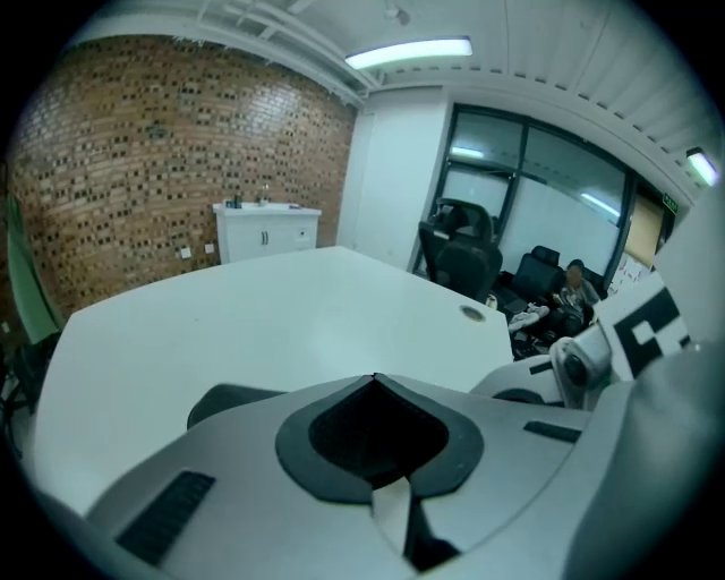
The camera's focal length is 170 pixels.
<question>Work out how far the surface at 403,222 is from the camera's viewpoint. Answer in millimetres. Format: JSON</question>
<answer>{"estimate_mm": 2059}</answer>
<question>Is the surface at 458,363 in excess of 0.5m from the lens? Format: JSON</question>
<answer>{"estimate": false}</answer>
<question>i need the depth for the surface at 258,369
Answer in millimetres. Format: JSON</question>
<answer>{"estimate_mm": 159}</answer>
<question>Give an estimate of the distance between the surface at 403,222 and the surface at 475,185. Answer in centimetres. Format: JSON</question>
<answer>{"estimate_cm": 102.4}</answer>
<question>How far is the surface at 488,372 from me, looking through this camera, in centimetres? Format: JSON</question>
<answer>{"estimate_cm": 20.7}</answer>
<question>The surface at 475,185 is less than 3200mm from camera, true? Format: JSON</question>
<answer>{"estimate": true}</answer>
